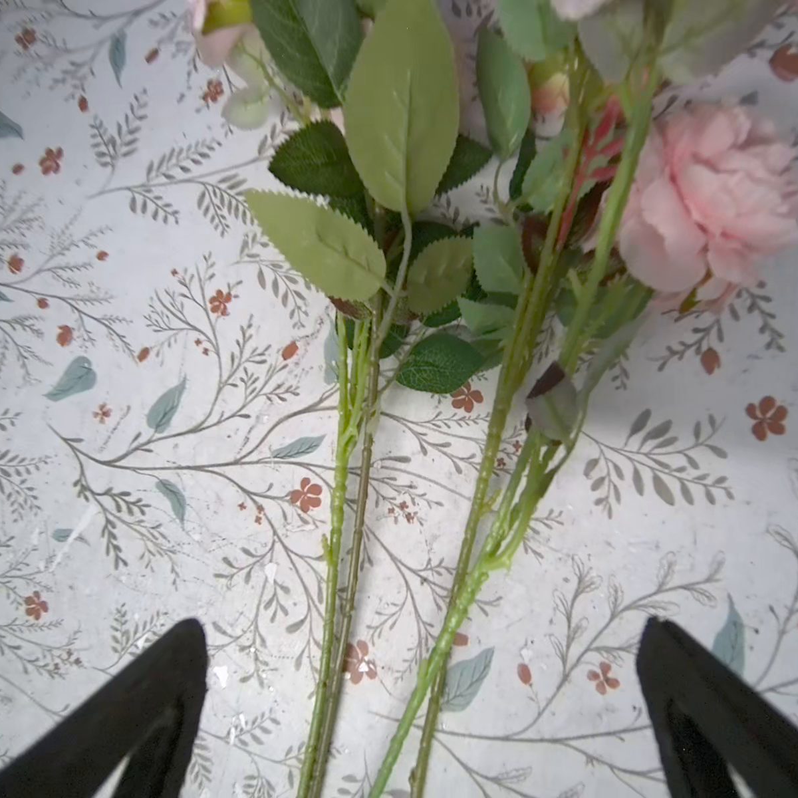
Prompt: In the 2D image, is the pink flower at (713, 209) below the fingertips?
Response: No.

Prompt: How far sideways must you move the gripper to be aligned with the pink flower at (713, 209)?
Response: 10.3 centimetres to the right.

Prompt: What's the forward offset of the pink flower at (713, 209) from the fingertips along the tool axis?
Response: 11.4 centimetres.

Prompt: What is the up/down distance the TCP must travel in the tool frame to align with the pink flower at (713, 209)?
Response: 7.0 centimetres up.

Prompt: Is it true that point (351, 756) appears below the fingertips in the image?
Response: Yes.

